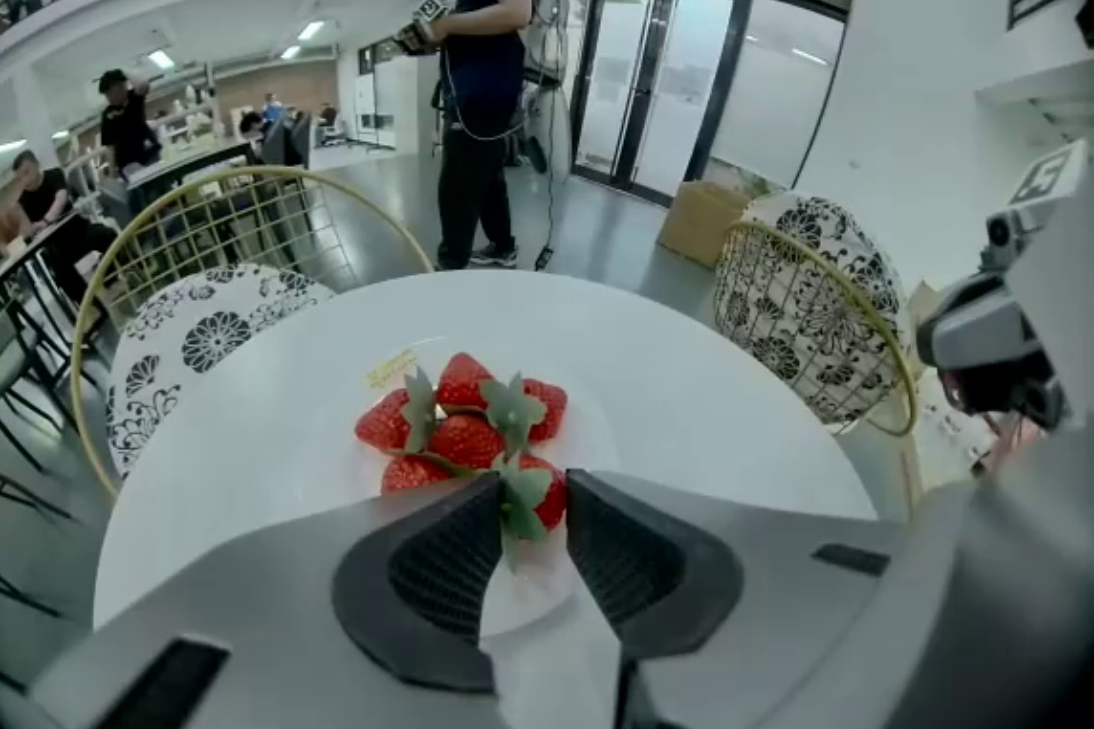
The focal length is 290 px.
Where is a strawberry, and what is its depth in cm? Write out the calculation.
Position in the image: (467, 442)
Edge pixels: (440, 426), (497, 454)
Size in pixels = sqrt((497 - 440)^2 + (454 - 426)^2) = 64 px
Actual size: about 2.6 cm
Distance = focal length * actual size / size in pixels = 290 * 2.6 / 64 = 11.8 cm
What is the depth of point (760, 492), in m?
0.132
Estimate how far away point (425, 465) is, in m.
0.100
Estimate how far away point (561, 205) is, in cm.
257.1
